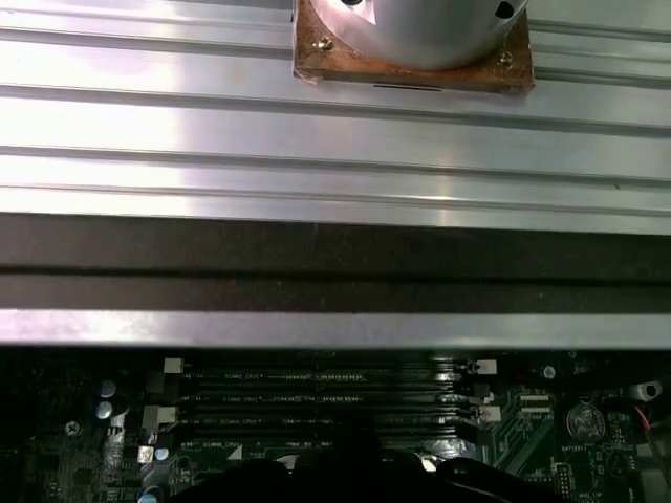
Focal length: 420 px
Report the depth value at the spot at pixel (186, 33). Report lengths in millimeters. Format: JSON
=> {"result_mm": 264}
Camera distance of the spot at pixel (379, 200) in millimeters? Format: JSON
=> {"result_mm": 251}
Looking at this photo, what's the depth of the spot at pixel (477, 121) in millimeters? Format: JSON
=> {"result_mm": 269}
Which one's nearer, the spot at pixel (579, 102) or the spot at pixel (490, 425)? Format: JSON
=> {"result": "spot at pixel (490, 425)"}
